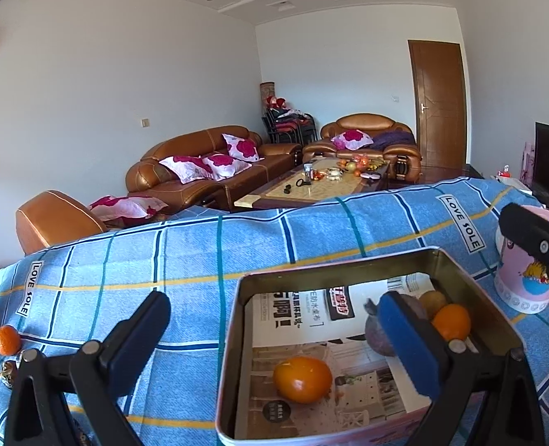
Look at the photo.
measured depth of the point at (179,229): 30 centimetres.
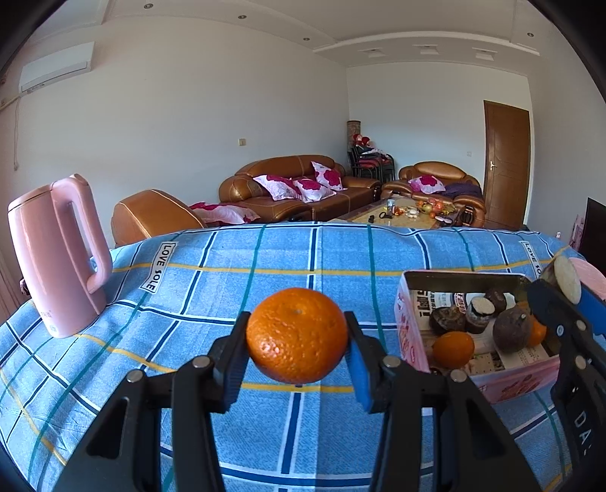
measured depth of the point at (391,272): 28 centimetres.
